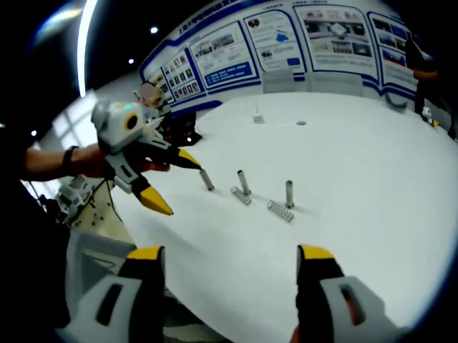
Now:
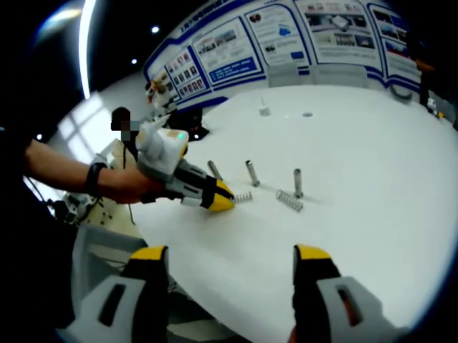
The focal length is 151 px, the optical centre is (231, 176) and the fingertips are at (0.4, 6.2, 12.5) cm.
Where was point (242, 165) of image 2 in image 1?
[233, 174]
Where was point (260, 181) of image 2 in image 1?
[252, 191]
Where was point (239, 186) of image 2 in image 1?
[230, 195]
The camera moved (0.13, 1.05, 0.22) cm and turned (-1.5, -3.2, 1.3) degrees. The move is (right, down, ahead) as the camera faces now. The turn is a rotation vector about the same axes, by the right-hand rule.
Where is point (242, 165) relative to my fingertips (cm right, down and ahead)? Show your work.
In image 1: (233, 174)
Lens distortion: small
Without the rotation = (233, 174) rotated by (1.5, 3.2, -1.3) degrees = (241, 170)
Parallax in y = 170 - 165 = 5 px, too small to triangulate
Depth by eye ≈ 37.2 cm
Right of the camera ≈ 2.7 cm
Down from the camera ≈ -2.9 cm
Offset = (right, down, depth) - fingertips = (2.7, -2.9, 37.2) - (0.4, 6.2, 12.5) = (2.3, -9.1, 24.7) cm
Between the fingers? no
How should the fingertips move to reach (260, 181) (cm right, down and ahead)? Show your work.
In image 1: (252, 191)
Lens distortion: small
Without the rotation = (252, 191) rotated by (1.5, 3.2, -1.3) degrees = (261, 187)
Parallax in y = 187 - 181 = 6 px, too small to triangulate
Depth by eye ≈ 30.6 cm
Right of the camera ≈ 6.1 cm
Down from the camera ≈ 1.0 cm
Offset = (right, down, depth) - fingertips = (6.1, 1.0, 30.6) - (0.4, 6.2, 12.5) = (5.7, -5.2, 18.1) cm
Between the fingers? no
